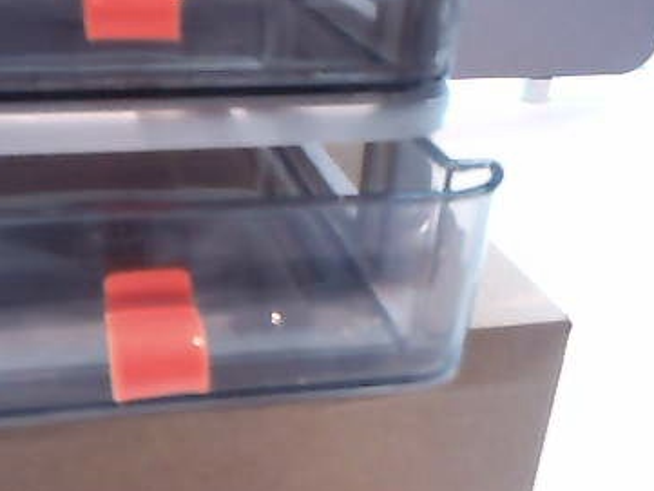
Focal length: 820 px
what is distance of pixel <42, 42> to the camera
Roughly is fine.
roughly 15 cm

Along the viewing direction, how far away is the drawer at <104, 58>? Roughly is fine.
roughly 15 cm

Which sits further from the lens, pixel <508, 176> or pixel <549, 236>?
pixel <508, 176>

How far does pixel <138, 84> lie from the point of view of this shot? Roughly is fine.
roughly 15 cm

Which is farther out, pixel <116, 455> or pixel <93, 53>?
pixel <116, 455>

From the viewpoint of this shot, is pixel <589, 194> under 20 cm away? True or false?
false

What is the true 3D distance from pixel <138, 84> to pixel <549, 236>? Roughly is fine.
roughly 37 cm

Give me the direct distance from the drawer at <104, 58> to pixel <116, 455>. Roughly is fine.
roughly 10 cm

